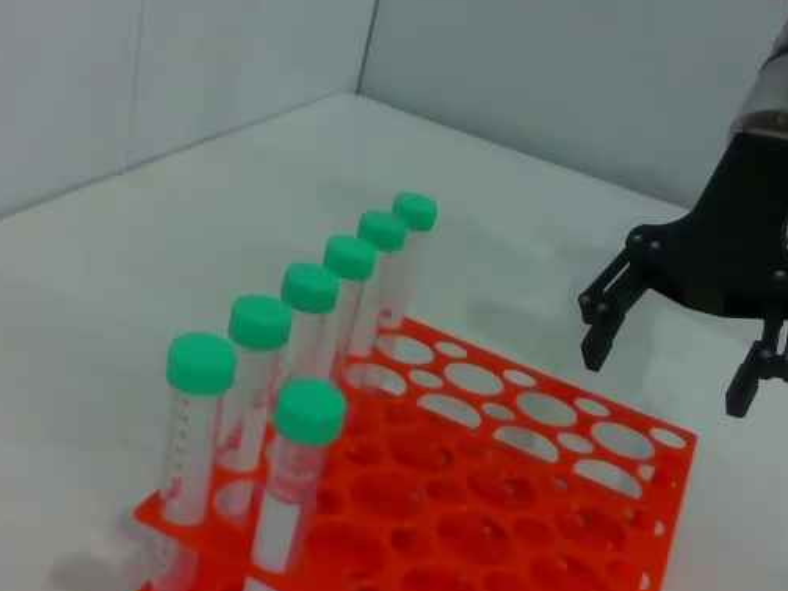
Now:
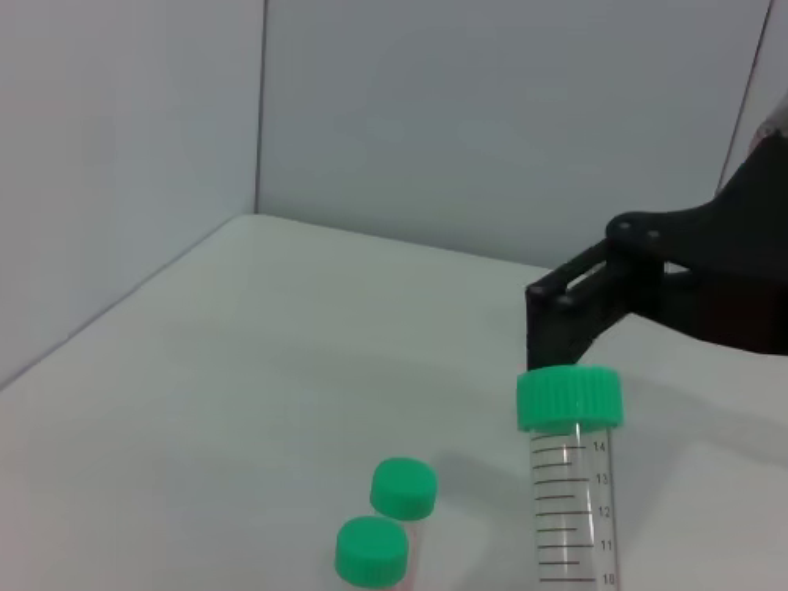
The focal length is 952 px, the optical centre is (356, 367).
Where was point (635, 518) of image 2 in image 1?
hidden
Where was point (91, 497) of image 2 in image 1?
[193, 245]
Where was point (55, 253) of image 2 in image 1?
[192, 72]
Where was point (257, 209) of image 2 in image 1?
[358, 90]
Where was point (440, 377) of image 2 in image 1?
[478, 230]
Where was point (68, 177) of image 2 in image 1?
[211, 13]
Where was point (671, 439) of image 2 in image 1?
[653, 305]
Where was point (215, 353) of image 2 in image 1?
[301, 180]
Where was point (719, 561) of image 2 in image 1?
[659, 379]
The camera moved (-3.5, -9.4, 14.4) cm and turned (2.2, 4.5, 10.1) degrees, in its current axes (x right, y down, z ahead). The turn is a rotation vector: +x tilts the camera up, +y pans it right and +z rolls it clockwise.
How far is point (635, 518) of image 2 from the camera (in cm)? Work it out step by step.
Same point in image 1: hidden, so can't triangulate
Estimated depth ≈ 49.6 cm
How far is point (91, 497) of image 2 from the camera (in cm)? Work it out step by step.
Same point in image 1: (193, 245)
Lens distortion: small
Without the rotation = (193, 245) rotated by (-2.2, -4.5, -10.1) degrees = (100, 317)
Disparity in y = 317 − 497 = -180 px
Pixels from centre = 317 − 367 = -50 px
Depth = (focal length × move down − pixels from centre × move ahead) / disparity = (952 × (-9.4) − (-50) × 14.4) / (-180) = (-8948.8 − (-720)) / (-180) = -8228.8 / (-180) = 45.7 cm
